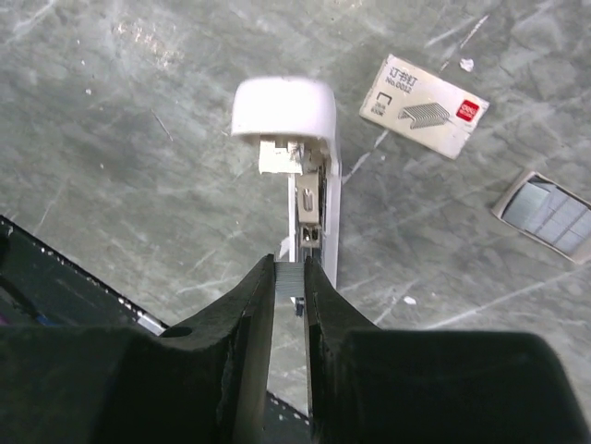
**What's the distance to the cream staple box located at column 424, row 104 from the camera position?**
Approx. 6.9 in

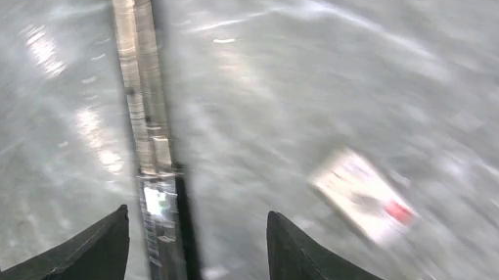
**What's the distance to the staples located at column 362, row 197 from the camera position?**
Approx. 9.1 in

